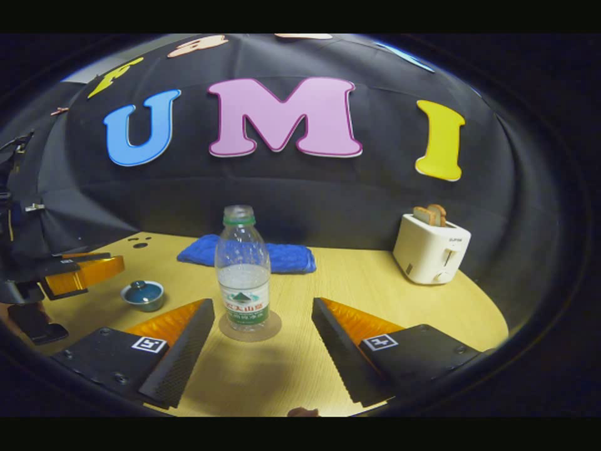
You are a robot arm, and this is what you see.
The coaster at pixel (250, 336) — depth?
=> That's 22.5 centimetres.
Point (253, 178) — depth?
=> That's 46.7 centimetres.
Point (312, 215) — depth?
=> That's 50.9 centimetres.
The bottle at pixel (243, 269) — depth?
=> That's 18.9 centimetres.
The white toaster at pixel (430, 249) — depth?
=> That's 35.6 centimetres.
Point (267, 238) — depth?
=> That's 53.8 centimetres.
